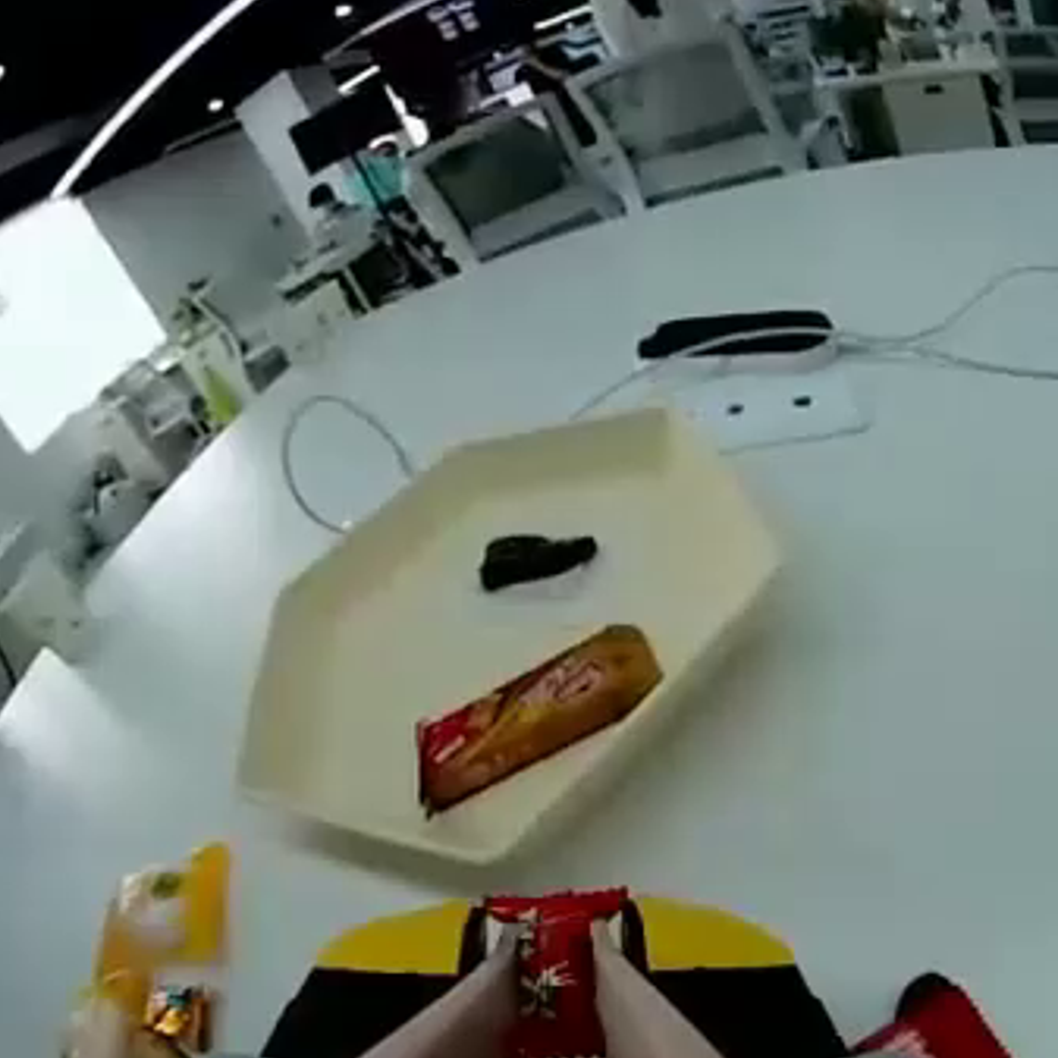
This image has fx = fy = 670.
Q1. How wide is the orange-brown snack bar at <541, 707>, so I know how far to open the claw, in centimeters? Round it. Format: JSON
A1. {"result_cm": 3}

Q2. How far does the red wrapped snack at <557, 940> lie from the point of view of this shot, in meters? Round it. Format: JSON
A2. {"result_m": 0.10}

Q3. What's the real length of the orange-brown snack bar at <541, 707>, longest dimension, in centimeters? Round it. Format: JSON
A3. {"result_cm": 8}

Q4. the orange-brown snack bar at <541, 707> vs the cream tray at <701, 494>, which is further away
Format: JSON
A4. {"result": "cream tray"}

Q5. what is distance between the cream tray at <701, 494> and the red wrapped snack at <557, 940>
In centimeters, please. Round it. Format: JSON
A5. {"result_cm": 17}

